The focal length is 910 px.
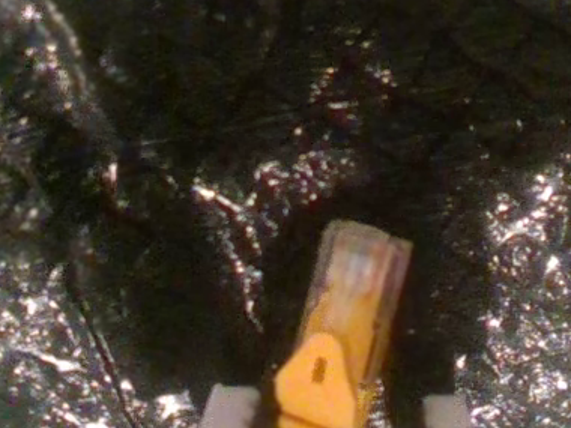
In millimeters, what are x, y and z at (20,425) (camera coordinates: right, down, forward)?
(-40, 32, 144)

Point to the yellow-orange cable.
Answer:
(319, 403)

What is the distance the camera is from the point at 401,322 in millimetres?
138

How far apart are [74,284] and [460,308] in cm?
5.7

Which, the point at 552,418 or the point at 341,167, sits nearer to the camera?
the point at 341,167

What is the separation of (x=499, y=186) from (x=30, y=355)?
7.2cm

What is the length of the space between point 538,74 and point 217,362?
0.209ft

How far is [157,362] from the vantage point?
0.458 ft

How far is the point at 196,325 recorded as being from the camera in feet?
0.448

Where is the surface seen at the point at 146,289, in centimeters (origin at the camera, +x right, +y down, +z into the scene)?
(-2.0, 1.1, 13.3)

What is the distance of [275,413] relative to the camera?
5.23 inches

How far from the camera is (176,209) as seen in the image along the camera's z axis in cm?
12.6

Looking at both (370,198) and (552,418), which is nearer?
(370,198)

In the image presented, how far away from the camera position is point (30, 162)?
0.122 meters

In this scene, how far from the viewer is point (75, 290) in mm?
133

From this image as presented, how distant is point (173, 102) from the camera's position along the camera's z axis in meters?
0.118

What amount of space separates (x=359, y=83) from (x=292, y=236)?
0.98 inches

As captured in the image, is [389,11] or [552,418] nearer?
[389,11]
